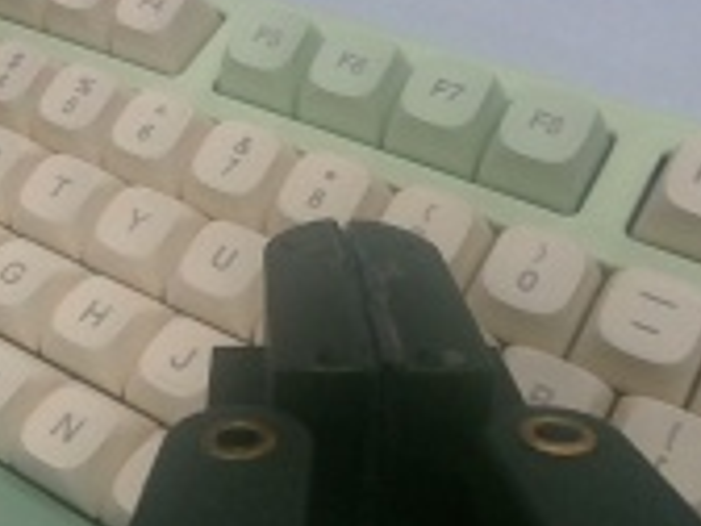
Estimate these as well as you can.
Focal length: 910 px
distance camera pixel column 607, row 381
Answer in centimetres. 13.9 centimetres
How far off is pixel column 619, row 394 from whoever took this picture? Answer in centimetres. 13.9 centimetres
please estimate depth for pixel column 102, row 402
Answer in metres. 0.141 metres
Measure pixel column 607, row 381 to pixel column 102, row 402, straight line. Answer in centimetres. 7.8 centimetres
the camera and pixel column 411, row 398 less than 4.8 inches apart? yes
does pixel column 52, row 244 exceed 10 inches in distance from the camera no
